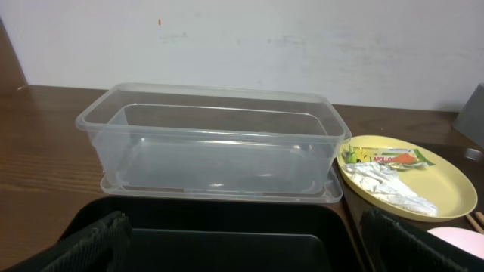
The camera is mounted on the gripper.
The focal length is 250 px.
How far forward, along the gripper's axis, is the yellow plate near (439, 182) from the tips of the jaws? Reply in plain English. I'd say 22.7 centimetres.
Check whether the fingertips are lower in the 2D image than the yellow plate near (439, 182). Yes.
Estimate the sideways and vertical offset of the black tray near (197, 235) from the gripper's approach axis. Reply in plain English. It's 5.1 centimetres left and 14.6 centimetres down in the gripper's frame.
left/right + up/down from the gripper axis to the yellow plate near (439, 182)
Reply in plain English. Shift 29.4 centimetres right and 15.0 centimetres down.
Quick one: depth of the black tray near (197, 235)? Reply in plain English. Estimated at 27.1 centimetres.
